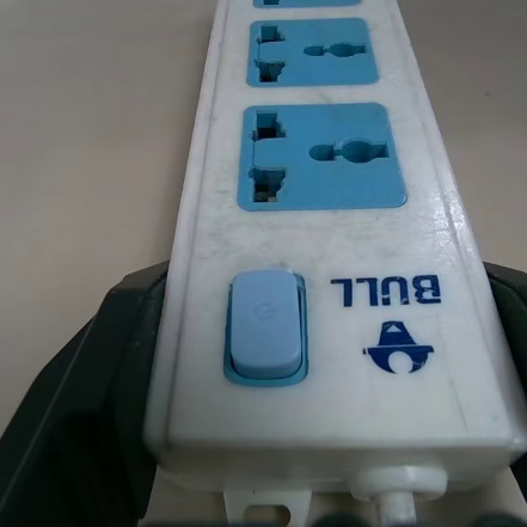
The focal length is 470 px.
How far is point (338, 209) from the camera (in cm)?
8.7
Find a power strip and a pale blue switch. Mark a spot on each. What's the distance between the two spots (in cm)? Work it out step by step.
Power strip: pixel (334, 356), depth ≈ 7.1 cm
Pale blue switch: pixel (264, 323), depth ≈ 7.1 cm
Gap in the image plane ≈ 1.2 cm
Depth gap = 7.1 - 7.1 = 0.0 cm
Distance = √(gap in the image plane² + depth gap²) = √(1.2² + 0.0²) = 1.2 cm
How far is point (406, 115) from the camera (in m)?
0.104
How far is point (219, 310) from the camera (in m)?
0.075
